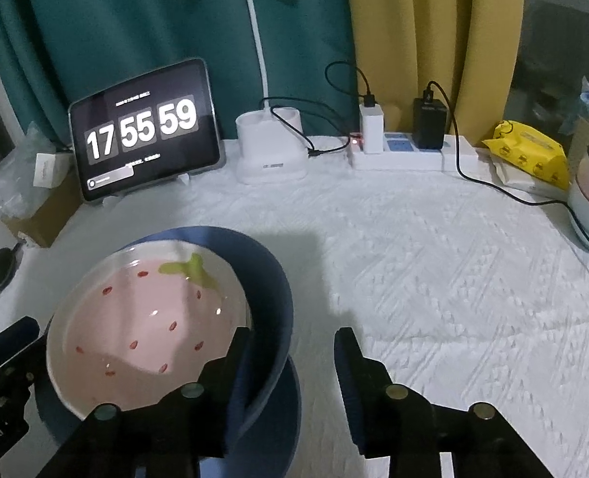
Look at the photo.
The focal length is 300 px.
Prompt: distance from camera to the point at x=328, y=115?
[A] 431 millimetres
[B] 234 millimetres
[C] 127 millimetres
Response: [A] 431 millimetres

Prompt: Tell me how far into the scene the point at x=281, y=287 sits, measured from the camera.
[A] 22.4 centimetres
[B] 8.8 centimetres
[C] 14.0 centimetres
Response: [C] 14.0 centimetres

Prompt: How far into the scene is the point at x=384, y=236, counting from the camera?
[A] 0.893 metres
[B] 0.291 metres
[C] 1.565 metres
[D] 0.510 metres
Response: [B] 0.291 metres

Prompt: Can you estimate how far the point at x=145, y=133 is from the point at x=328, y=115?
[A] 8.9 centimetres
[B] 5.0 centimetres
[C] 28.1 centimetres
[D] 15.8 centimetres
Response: [C] 28.1 centimetres

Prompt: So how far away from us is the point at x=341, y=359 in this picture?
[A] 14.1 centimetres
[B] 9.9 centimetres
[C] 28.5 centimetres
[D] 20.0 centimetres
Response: [B] 9.9 centimetres

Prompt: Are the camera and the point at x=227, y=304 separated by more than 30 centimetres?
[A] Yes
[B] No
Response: [B] No

